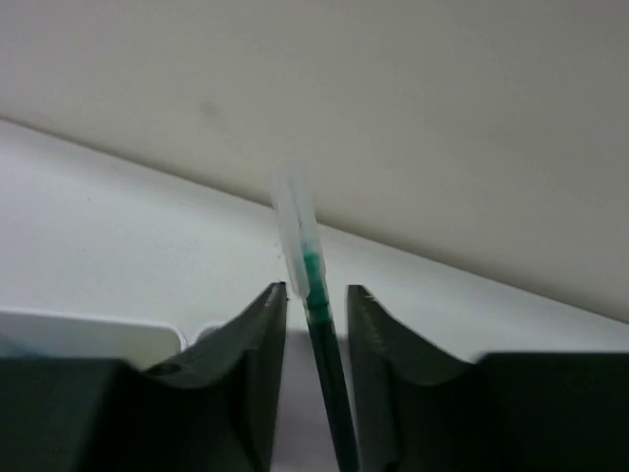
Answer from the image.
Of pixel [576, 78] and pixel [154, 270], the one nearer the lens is pixel [576, 78].
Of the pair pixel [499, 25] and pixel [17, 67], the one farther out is pixel [17, 67].
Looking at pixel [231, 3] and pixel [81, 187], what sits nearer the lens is pixel [231, 3].
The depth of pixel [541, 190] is 27.0cm.
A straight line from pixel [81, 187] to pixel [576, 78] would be 40.6cm long.
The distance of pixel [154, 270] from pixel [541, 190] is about 29.3cm.
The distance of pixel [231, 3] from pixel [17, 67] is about 26.0cm.
